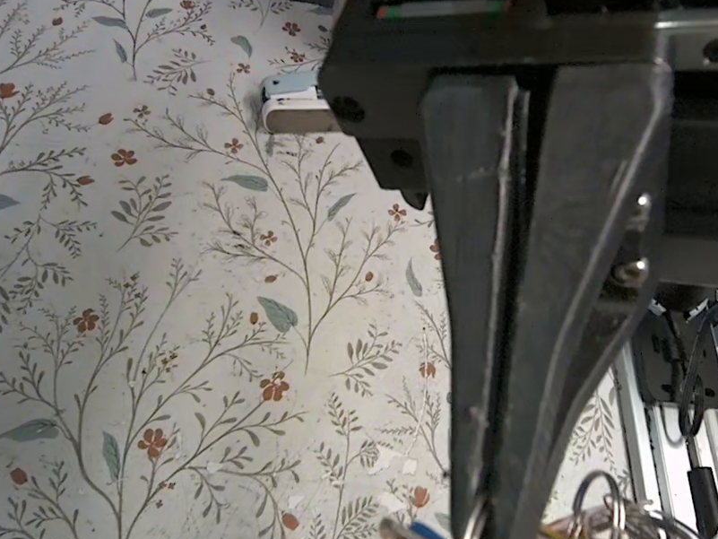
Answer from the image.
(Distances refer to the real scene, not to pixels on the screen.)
[request] The spot at pixel (177, 350) from the spot at pixel (376, 294), distance?
[reply] 138 mm
[request] Which one is closer up, the spot at pixel (330, 461) or the spot at pixel (322, 221)?
[reply] the spot at pixel (330, 461)
[request] Camera distance of the spot at pixel (177, 350)?
[reply] 421 mm
[request] Is the spot at pixel (367, 397) in front of the spot at pixel (527, 310), as seen from the camera?
[reply] no
